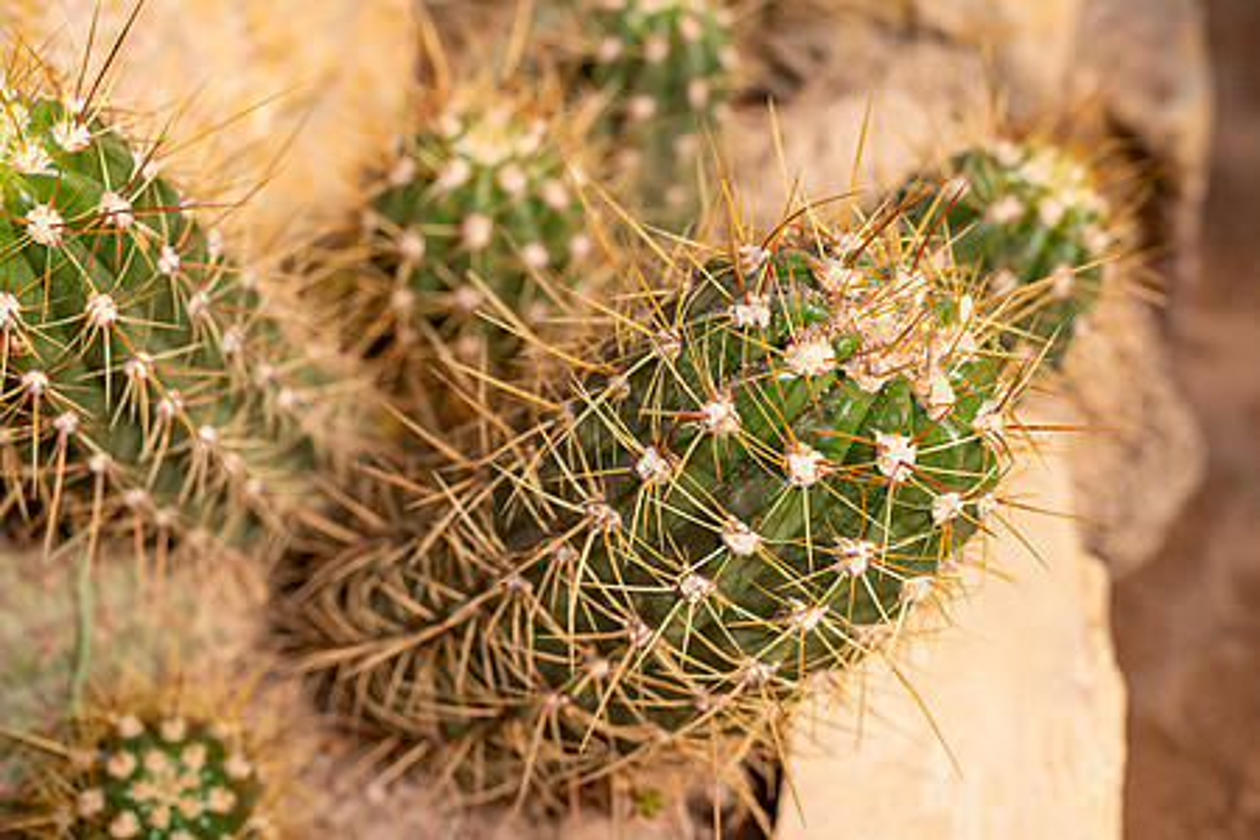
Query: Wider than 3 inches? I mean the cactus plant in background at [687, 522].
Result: yes
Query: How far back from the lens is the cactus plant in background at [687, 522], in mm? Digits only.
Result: 464
